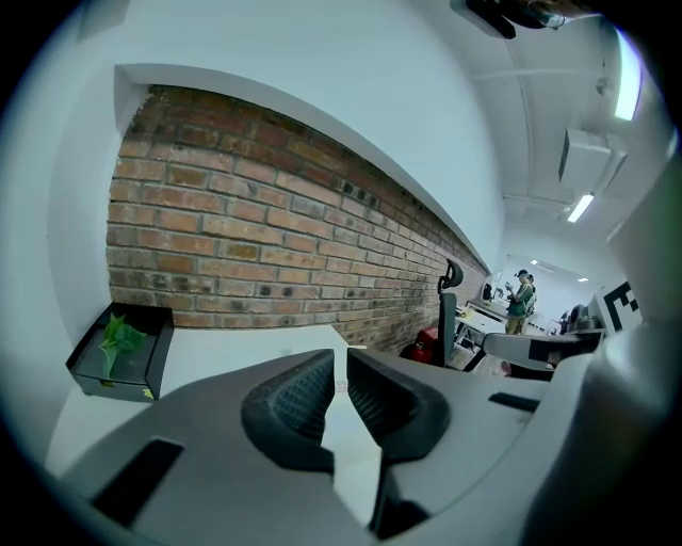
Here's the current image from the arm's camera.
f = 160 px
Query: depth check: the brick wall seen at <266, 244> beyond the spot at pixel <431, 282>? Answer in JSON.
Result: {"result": false}
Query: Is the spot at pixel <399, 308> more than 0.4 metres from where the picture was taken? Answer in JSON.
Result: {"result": true}
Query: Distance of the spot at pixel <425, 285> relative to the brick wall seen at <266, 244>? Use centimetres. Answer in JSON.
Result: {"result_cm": 120.8}
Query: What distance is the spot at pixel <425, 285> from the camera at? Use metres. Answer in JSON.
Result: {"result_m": 1.224}
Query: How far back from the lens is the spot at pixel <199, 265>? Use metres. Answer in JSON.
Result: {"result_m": 0.397}
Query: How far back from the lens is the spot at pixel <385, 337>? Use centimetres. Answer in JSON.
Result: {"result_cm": 110.3}
